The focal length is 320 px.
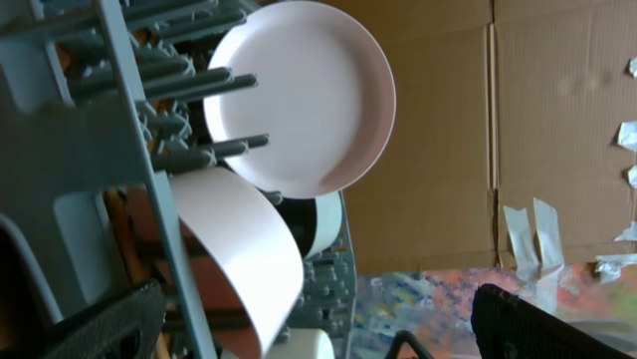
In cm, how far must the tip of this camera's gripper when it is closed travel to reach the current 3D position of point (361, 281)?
87.0

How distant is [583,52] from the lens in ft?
2.246

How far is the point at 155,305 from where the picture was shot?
9.1cm

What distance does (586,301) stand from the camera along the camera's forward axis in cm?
82.9

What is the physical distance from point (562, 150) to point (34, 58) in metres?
0.915

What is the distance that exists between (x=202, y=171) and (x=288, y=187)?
148mm

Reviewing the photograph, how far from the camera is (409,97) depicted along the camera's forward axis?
764mm

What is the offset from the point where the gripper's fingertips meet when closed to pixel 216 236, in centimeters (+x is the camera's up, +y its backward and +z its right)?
(0.9, -4.6, -4.4)

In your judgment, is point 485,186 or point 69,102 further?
point 485,186

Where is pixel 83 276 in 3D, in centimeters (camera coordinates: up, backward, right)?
(-4.3, -14.3, -10.6)

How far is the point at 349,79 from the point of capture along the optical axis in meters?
0.333

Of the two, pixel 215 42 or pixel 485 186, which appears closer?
pixel 215 42

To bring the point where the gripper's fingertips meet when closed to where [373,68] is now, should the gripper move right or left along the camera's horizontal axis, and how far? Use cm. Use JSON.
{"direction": "right", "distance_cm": 5.5}

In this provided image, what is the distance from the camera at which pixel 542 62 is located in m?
0.701

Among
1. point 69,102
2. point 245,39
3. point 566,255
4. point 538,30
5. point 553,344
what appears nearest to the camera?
point 553,344

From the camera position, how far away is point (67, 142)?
129mm

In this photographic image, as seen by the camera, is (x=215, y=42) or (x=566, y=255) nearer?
(x=215, y=42)

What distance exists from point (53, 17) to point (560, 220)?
97.3cm

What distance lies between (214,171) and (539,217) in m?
0.866

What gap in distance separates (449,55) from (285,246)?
71.2 centimetres

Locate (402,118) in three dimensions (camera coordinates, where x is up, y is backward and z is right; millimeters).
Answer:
(150, -779, 200)

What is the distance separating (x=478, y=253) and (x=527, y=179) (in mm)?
223

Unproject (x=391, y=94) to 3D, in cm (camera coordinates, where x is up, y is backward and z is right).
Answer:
(8.6, -32.1, 7.2)

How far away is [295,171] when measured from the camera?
324mm

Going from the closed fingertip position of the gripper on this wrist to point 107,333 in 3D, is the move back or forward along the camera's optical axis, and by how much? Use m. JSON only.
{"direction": "back", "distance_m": 0.025}

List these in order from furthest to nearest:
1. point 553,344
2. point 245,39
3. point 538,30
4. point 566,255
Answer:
point 566,255, point 538,30, point 245,39, point 553,344

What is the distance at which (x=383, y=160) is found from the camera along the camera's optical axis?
81.4 centimetres
